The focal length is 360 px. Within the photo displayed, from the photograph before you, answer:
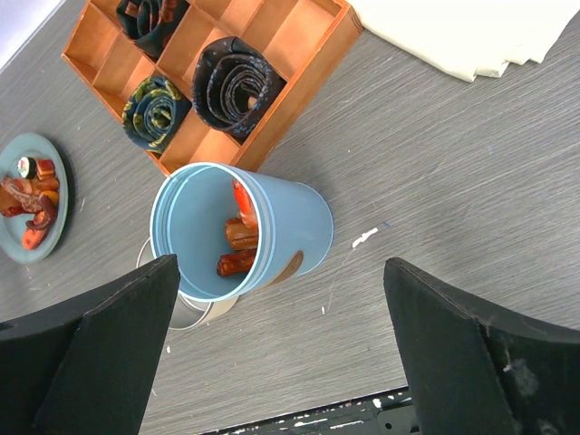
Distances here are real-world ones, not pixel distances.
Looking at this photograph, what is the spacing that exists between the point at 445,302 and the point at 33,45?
78.9cm

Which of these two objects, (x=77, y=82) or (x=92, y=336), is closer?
(x=92, y=336)

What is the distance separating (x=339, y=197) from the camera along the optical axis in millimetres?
379

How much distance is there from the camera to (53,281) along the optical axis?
0.593 metres

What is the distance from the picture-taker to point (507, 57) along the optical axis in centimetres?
30.1

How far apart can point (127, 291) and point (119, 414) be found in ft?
0.113

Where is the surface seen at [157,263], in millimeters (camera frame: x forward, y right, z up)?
(133, -48, -16)

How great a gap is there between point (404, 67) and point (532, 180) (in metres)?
0.158

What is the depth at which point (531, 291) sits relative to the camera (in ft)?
0.996

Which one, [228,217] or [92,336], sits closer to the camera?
[92,336]

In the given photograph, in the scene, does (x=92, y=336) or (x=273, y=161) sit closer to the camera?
(x=92, y=336)

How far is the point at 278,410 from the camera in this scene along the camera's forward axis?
410mm

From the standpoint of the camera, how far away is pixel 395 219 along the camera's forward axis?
354 millimetres

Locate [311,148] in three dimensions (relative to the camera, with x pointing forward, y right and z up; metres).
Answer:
(0.393, 0.029, 0.081)

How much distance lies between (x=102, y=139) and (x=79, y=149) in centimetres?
5.8

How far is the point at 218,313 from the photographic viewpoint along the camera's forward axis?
41.9cm

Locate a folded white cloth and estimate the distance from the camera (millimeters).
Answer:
(471,37), 308 millimeters

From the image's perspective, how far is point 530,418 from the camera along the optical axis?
6.3 centimetres

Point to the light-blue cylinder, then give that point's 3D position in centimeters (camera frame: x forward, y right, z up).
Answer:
(273, 227), at (25.6, -0.9, -0.5)
